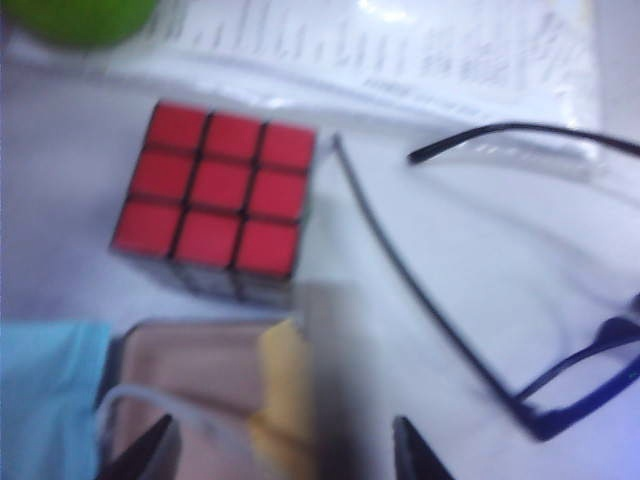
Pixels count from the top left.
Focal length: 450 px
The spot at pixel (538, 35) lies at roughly 0.24 m from the camera.
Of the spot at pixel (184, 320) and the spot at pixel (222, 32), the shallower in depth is the spot at pixel (184, 320).
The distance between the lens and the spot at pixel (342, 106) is 0.23 m.
